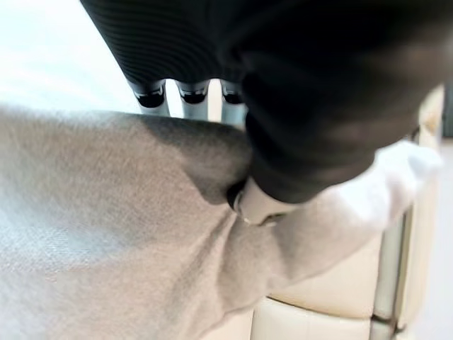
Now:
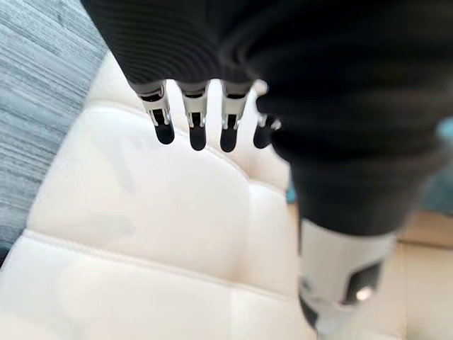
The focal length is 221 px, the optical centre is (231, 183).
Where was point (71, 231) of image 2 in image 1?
hidden
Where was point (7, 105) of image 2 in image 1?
out of view
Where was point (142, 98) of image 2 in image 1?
on the gripper
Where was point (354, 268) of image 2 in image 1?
on the gripper
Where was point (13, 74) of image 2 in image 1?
out of view
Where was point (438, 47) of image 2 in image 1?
on the gripper
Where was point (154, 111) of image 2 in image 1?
on the gripper
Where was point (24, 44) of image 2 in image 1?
out of view
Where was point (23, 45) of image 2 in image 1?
out of view
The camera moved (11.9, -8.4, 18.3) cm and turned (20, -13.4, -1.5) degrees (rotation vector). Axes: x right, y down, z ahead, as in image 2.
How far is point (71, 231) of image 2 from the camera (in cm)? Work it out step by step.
In image 1: hidden, so can't triangulate
Depth ≈ 23.0 cm
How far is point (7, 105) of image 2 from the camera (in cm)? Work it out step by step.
In image 1: out of view, so can't triangulate
Depth ≈ 49.0 cm
